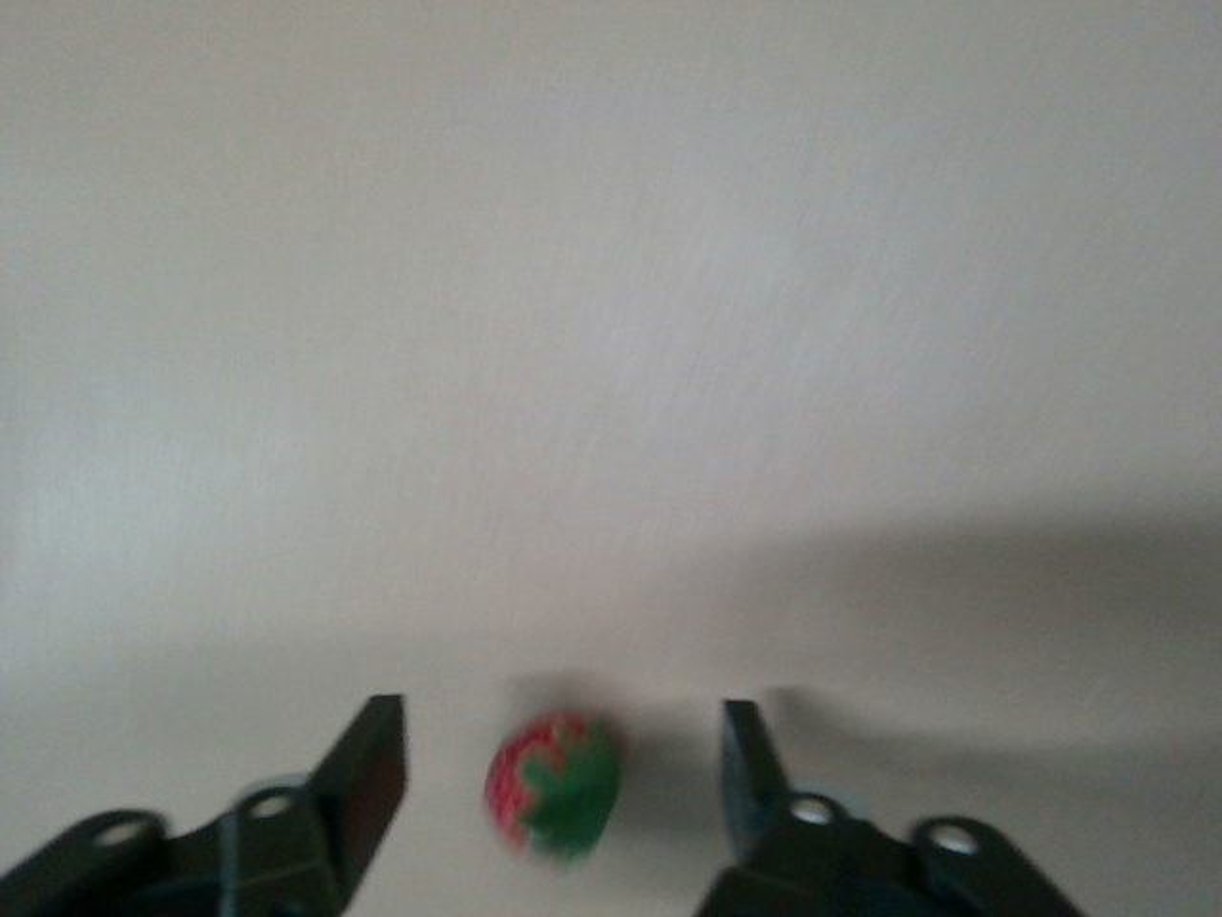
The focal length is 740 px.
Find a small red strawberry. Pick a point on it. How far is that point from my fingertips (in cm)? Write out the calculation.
Where the fingertips would meet: pixel (567, 730), depth ≈ 16.4 cm
Small red strawberry: pixel (554, 774), depth ≈ 16.4 cm
Forward = object depth - fingertip depth = 16.4 - 16.4 = 0.0 cm
Right of the fingertips ≈ -0.3 cm
Down from the fingertips ≈ 1.0 cm
Total distance = √(forward² + right² + down²) = √(0.0² + (-0.3)² + 1.0²) = 1.0 cm
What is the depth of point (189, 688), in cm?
23.1
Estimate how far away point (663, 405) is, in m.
0.170
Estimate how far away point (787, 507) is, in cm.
16.1
